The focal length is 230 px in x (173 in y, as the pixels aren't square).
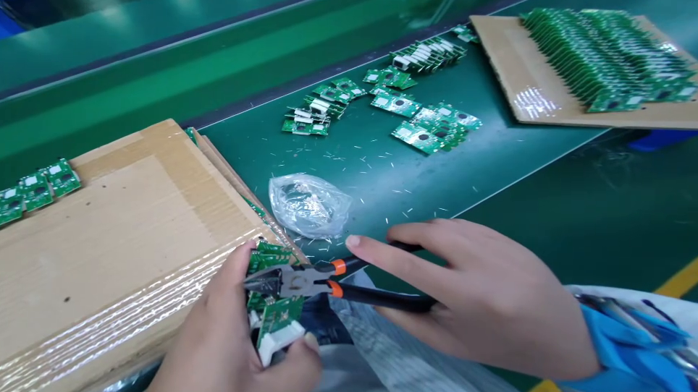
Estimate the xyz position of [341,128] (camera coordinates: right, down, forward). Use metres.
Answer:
(-0.012, -0.145, 0.373)

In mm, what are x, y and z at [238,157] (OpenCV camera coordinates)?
(-164, -77, 312)

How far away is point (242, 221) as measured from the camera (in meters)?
0.235

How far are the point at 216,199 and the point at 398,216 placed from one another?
0.232m

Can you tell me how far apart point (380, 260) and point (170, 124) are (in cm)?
33.7

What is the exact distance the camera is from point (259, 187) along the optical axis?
0.304 metres

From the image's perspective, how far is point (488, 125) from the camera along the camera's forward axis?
0.439 m

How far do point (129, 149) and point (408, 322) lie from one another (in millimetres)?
377

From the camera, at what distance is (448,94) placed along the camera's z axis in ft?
1.473

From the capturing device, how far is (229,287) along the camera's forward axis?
130 millimetres

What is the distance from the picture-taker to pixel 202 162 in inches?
9.74

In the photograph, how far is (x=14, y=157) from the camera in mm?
244

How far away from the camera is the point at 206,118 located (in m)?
0.325

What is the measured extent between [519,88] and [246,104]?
1.483 feet

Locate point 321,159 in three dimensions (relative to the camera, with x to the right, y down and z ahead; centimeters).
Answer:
(-4.0, -7.3, 34.5)

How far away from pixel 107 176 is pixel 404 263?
1.133 ft

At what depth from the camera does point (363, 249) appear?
158 mm

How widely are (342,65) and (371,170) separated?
29.8cm
